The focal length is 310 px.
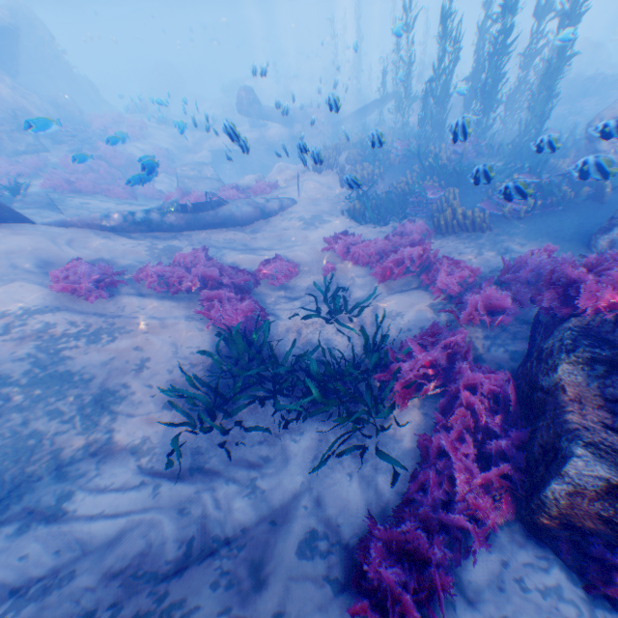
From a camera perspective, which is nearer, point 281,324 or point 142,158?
point 281,324

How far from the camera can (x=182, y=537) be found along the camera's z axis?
395 centimetres

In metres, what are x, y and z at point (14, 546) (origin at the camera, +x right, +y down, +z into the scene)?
(-3.67, 2.95, 3.85)

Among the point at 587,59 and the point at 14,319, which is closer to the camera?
the point at 14,319

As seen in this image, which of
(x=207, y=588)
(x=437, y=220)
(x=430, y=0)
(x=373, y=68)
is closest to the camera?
(x=207, y=588)

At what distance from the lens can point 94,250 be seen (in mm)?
8727

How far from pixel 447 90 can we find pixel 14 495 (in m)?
16.9

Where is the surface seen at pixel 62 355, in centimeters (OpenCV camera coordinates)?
(-486, 92, 609)

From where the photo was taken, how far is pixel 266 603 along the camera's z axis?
307 centimetres

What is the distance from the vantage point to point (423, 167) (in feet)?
37.7

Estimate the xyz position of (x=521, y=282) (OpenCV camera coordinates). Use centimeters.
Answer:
(408, -51, 592)

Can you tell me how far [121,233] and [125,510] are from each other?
335 inches

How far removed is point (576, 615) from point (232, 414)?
182 inches

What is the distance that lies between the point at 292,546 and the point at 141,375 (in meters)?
4.15

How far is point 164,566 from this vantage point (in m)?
3.65

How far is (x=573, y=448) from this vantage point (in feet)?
10.4

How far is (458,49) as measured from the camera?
11.8 metres

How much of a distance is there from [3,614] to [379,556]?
401 centimetres

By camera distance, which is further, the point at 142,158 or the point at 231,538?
the point at 142,158

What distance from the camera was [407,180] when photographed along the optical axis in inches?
477

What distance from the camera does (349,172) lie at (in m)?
13.6

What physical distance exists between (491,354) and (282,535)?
4.34 metres

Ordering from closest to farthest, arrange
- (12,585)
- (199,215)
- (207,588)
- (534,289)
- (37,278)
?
(207,588)
(12,585)
(534,289)
(37,278)
(199,215)
